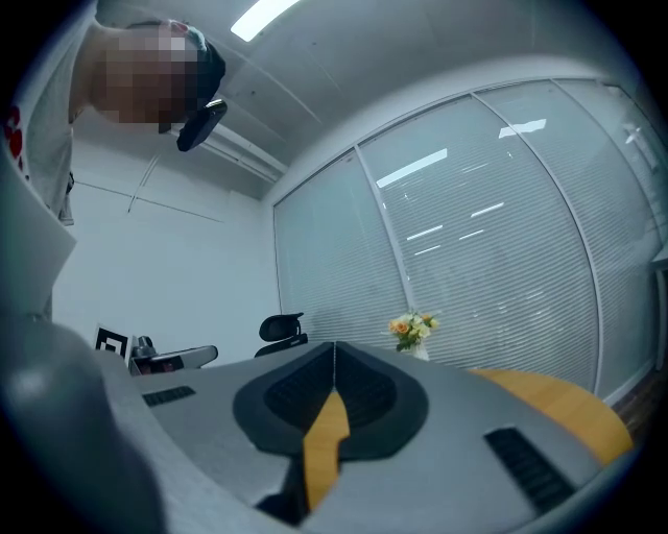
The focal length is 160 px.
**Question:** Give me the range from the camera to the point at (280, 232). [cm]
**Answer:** It's 149.0 centimetres away.

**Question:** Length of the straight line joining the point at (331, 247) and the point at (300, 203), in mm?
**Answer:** My estimate is 591 millimetres.

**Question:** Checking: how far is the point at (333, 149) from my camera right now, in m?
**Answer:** Roughly 1.219 metres.

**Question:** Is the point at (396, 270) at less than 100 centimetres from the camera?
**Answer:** yes

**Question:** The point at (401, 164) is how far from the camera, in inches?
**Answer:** Maybe 34.1 inches.

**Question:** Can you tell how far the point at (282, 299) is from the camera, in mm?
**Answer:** Estimated at 1359 millimetres.

